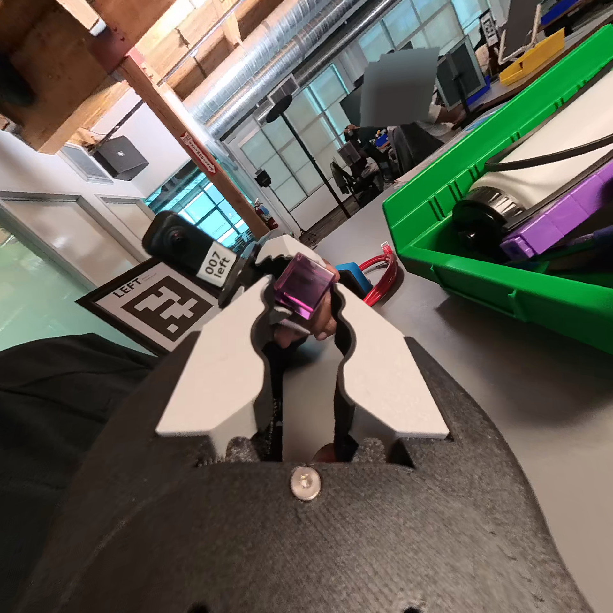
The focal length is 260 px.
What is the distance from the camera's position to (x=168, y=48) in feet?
11.20

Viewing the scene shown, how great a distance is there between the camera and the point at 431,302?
25.8cm

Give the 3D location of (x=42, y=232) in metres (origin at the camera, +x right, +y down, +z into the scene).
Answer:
(-2.182, -0.608, 2.124)

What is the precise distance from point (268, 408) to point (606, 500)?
138 millimetres

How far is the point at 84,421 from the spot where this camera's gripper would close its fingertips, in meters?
0.26

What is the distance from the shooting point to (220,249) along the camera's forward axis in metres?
0.26

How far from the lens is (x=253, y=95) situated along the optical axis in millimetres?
4535

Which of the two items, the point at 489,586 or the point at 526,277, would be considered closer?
the point at 489,586

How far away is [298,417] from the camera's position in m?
0.25

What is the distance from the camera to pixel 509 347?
17.2 centimetres

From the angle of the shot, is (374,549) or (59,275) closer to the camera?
(374,549)

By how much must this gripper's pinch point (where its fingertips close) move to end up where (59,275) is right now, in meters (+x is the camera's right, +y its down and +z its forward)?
(-2.001, -0.236, 1.936)

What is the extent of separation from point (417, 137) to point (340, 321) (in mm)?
2460

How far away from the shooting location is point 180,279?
725mm

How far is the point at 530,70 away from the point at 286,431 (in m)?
2.77

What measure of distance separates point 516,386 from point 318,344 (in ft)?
0.70

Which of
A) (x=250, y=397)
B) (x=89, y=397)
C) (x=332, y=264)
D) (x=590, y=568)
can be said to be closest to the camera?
(x=250, y=397)

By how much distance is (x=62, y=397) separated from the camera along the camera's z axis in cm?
25.5

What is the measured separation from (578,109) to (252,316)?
0.30 meters

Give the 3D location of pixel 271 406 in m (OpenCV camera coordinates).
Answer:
(-0.011, 0.031, 0.080)

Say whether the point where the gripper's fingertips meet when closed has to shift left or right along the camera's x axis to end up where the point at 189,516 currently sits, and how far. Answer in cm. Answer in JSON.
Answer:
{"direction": "left", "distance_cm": 1.9}

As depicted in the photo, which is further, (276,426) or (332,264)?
(332,264)

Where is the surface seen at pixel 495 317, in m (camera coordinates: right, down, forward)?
(0.144, 0.008, 0.196)

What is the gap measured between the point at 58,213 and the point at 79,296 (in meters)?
0.97

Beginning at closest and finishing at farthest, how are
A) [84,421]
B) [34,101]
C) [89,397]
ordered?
[84,421]
[89,397]
[34,101]

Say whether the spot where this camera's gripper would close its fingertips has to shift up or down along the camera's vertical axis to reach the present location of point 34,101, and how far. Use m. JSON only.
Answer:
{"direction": "up", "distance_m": 1.903}

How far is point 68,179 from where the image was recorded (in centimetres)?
272.1
